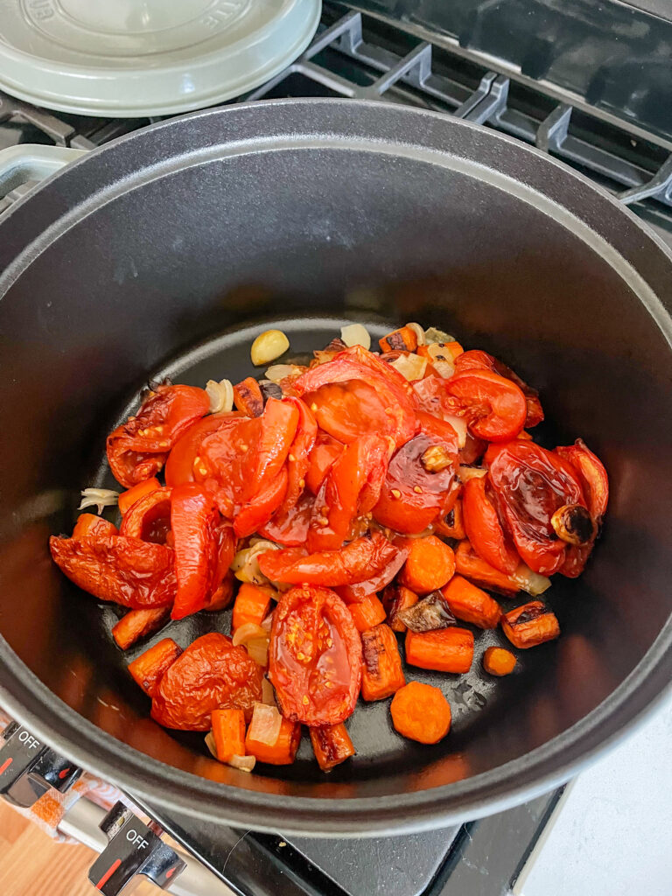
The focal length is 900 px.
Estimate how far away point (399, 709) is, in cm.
41.6
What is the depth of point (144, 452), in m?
0.48
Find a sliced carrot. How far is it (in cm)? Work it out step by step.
Pixel: (381, 663)
Edges: (381, 623), (381, 699)
Apparent size = 699 − 623 = 76 px
Actual size ≈ 3.6 cm
Depth = focal length × actual size / apparent size = 900 × 3.6 / 76 = 42.6 cm
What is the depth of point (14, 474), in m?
0.43
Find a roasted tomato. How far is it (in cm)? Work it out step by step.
Pixel: (315, 657)
Edges: (308, 587), (321, 723)
Apparent size = √((321 − 308)² + (723 − 587)²) = 137 px
Actual size ≈ 6.1 cm
Depth = focal length × actual size / apparent size = 900 × 6.1 / 137 = 40.1 cm
